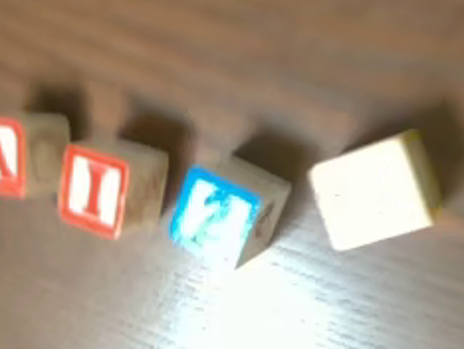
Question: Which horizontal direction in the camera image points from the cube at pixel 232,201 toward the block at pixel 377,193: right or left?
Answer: Right

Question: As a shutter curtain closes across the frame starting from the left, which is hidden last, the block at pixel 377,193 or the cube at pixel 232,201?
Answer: The block

